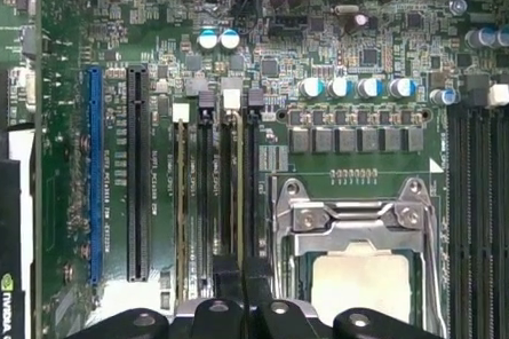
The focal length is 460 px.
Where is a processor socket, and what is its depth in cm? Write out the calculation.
Location: (356, 274)
Endpoints: (313, 284), (410, 280)
Size in pixels = √((410 - 313)² + (284 - 280)²) = 97 px
Actual size ≈ 4.3 cm
Depth = focal length × actual size / size in pixels = 460 × 4.3 / 97 = 20.4 cm
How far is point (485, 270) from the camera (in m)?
0.203
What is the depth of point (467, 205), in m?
0.204
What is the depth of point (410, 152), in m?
0.205
